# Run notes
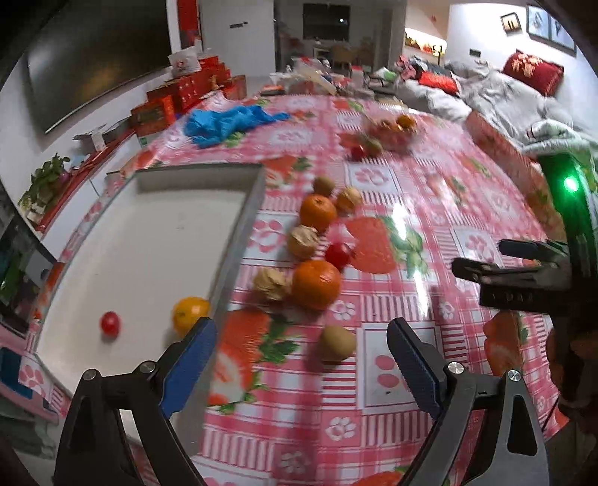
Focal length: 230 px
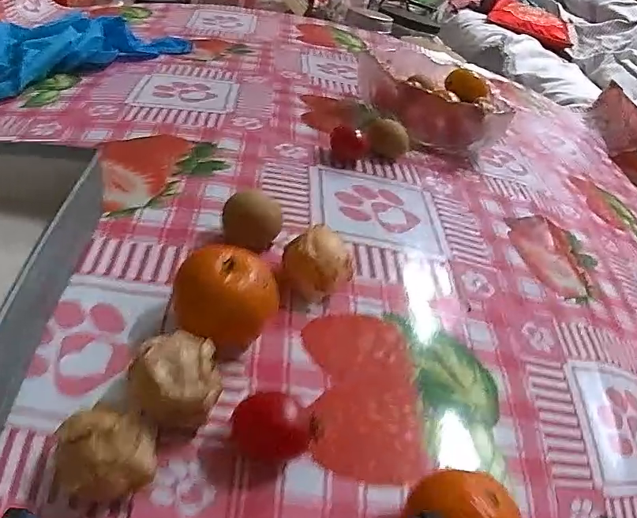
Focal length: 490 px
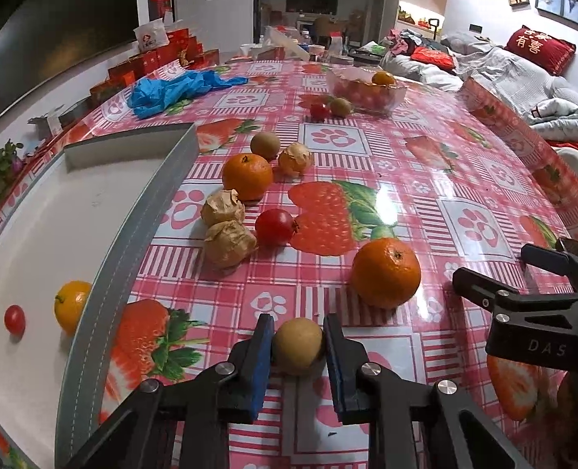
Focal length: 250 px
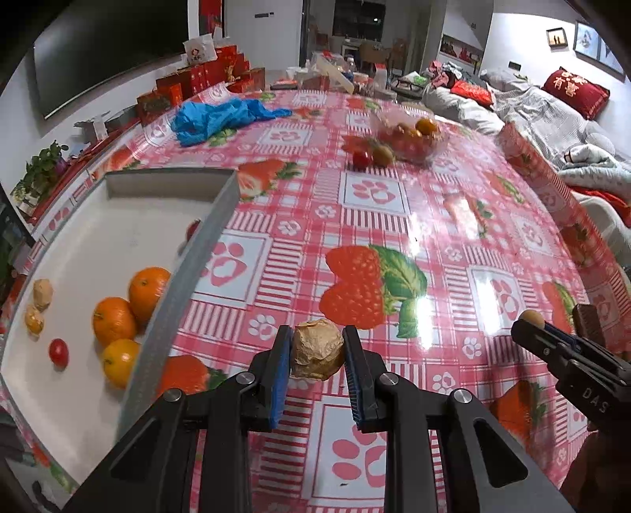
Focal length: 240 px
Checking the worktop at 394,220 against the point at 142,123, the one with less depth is the worktop at 394,220.
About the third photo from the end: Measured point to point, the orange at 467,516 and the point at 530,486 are 6.4 cm apart.
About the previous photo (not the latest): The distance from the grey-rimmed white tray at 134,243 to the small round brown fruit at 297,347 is 11.8 cm.
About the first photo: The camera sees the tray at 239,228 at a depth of 18.6 cm.
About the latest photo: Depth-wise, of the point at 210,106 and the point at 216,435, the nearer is the point at 216,435.
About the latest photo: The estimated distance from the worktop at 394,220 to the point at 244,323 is 16.7 cm.
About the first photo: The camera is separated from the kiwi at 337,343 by 14.3 cm.
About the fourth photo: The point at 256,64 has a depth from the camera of 284.3 cm.
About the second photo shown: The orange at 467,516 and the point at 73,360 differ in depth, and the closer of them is the orange at 467,516.
